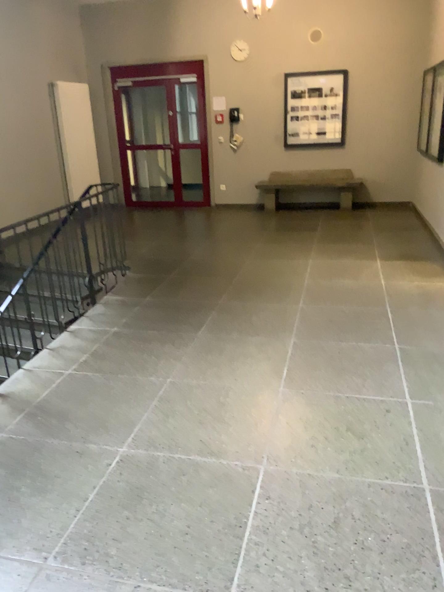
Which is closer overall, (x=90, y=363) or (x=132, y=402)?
(x=132, y=402)

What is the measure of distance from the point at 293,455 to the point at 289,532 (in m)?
0.44

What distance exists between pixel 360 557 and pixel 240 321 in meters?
2.17

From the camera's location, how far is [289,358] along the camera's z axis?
317 cm

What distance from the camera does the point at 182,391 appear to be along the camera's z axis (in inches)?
113

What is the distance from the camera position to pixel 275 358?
3.18m

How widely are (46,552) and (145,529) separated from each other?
368mm

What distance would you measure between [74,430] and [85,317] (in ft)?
5.19

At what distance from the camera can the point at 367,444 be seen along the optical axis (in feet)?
7.59

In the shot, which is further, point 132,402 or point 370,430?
point 132,402

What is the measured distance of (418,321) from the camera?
3584 millimetres

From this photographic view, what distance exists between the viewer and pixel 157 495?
2062 millimetres

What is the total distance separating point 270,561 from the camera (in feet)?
5.73

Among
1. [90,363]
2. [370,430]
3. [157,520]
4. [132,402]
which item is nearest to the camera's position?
[157,520]

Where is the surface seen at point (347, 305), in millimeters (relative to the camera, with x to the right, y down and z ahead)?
(1016, 127, 3961)

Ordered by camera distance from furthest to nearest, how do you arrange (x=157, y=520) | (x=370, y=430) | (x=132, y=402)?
(x=132, y=402)
(x=370, y=430)
(x=157, y=520)

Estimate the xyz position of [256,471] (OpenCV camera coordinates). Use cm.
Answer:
(16, 81, 217)

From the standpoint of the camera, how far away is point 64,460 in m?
2.31

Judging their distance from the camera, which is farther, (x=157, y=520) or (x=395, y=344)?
(x=395, y=344)

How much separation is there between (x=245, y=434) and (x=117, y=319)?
1.81 metres

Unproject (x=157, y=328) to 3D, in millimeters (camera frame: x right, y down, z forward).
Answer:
(-482, 294, 3707)

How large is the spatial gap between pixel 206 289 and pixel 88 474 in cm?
245

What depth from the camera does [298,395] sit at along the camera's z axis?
2750 mm
